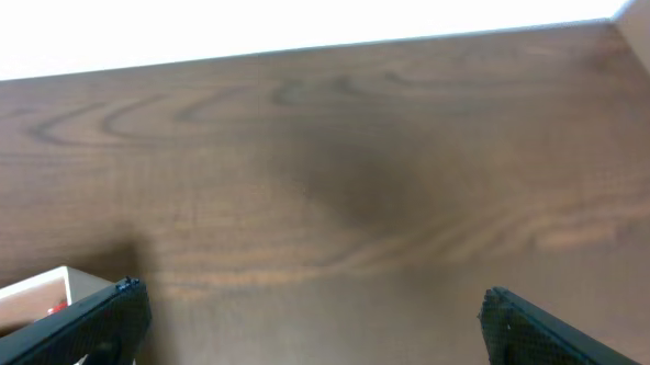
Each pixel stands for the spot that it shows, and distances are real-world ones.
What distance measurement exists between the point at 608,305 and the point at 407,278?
21.6 cm

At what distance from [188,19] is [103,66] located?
0.159 meters

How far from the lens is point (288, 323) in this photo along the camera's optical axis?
0.375 meters

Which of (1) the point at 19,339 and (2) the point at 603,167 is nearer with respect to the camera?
(1) the point at 19,339

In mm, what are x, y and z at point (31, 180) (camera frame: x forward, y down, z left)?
(437, -3, 376)

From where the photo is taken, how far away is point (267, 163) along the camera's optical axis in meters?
0.459

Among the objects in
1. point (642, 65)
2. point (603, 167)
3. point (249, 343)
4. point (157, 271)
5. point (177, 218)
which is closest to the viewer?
point (249, 343)

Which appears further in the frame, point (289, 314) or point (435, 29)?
point (435, 29)

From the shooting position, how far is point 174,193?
17.20 inches

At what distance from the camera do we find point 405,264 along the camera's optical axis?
40.7 cm

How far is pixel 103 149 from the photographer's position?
46.1 centimetres

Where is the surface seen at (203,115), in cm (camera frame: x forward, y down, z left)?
(48.8, -9.3, 16.9)

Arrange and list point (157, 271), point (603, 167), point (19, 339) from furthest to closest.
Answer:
1. point (603, 167)
2. point (157, 271)
3. point (19, 339)

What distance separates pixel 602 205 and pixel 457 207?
0.587ft

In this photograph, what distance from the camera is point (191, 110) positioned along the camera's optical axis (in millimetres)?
492

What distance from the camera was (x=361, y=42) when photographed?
556mm

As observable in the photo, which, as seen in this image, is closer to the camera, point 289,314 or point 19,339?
point 19,339

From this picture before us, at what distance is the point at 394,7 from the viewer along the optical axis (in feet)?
1.650

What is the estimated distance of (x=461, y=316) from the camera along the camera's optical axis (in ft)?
1.261

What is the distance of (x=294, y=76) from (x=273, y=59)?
4.6 cm

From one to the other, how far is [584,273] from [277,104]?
0.428m

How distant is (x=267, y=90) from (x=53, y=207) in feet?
1.027

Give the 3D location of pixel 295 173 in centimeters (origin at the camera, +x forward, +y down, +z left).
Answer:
(45.5, -1.1, 3.8)
